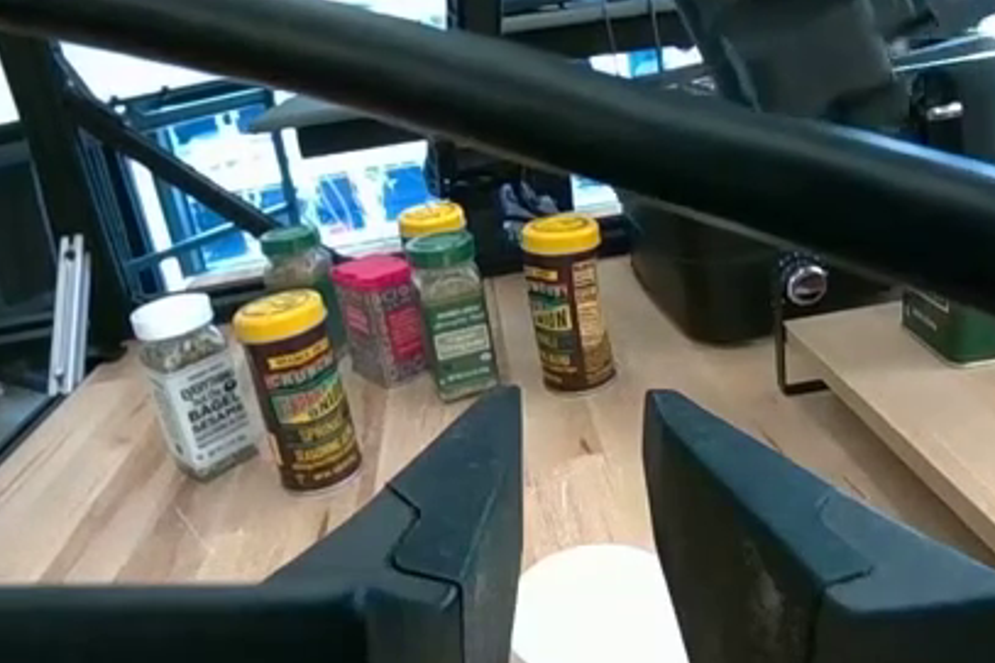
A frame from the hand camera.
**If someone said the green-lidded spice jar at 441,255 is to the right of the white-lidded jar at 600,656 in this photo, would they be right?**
No.

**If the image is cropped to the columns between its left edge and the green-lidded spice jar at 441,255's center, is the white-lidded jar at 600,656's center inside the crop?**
No.

